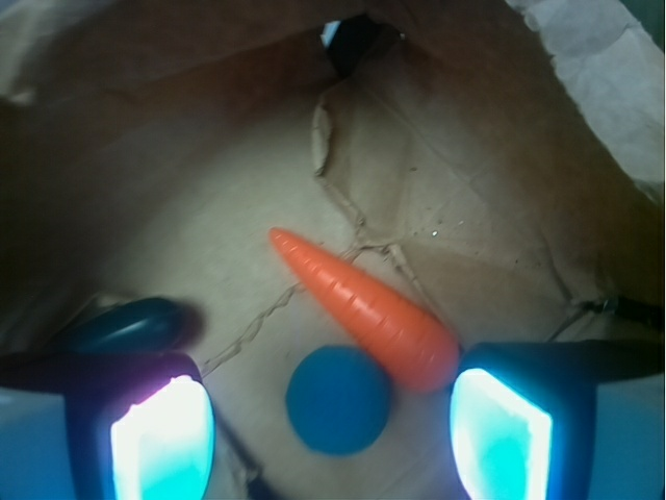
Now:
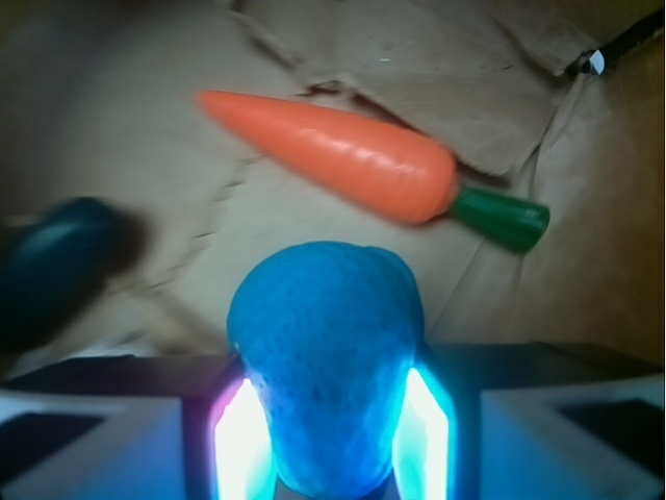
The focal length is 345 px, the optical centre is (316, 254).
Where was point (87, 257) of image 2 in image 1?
[155, 343]
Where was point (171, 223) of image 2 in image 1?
[224, 319]
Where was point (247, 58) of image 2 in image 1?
[320, 200]
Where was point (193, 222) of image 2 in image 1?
[241, 323]
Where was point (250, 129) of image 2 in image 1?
[306, 273]
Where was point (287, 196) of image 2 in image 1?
[322, 326]
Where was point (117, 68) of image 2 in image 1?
[212, 177]
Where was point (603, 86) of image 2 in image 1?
[608, 326]
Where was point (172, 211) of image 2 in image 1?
[227, 310]
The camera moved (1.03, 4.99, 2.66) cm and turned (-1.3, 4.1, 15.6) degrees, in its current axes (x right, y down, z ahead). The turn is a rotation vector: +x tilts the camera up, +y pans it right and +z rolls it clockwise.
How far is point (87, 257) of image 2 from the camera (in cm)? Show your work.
Match in image 1: (155, 343)
Lens distortion: too large to triangulate
Estimated depth ~ 10.8 cm
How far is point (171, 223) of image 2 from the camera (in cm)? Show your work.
Match in image 1: (224, 319)
Lens distortion: small
Corrected for the turn = (224, 319) rotated by (1.3, -4.1, -15.6) degrees = (218, 338)
Disparity in y = 338 - 223 = 115 px
Pixels from centre = 338 - 254 = 84 px
Depth = (focal length * move down - pixels from centre * move ahead) / disparity = (345 * 4.99 - 84 * 2.66) / 115 = (1721.55 - 223.44) / 115 = 1498.11 / 115 = 13.0 cm
